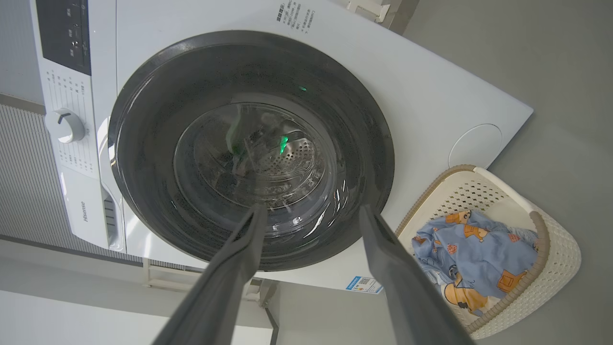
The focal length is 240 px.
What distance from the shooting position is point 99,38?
11.57 inches

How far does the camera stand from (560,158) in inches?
14.46

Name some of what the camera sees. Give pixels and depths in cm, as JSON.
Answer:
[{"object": "dial", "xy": [65, 125], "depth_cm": 33.4}]

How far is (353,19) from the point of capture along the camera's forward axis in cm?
30.7

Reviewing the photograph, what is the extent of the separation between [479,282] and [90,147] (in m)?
0.650

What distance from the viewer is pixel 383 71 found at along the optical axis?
0.345m

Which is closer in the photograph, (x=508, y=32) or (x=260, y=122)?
(x=260, y=122)

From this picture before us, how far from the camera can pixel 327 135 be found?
39.9cm

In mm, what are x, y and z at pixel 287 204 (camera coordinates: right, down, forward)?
(-39, 68, 504)

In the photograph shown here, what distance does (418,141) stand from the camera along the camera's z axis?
41.3 cm

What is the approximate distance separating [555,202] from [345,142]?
1.125 feet

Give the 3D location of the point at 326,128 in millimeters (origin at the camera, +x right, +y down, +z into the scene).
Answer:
(33, -71, 384)

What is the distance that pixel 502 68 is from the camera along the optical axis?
508mm

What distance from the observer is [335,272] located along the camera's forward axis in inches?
23.11

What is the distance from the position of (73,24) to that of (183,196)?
288mm

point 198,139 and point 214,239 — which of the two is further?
point 214,239

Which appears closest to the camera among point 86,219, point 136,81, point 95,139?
point 136,81

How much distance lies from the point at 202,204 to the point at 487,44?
2.477ft
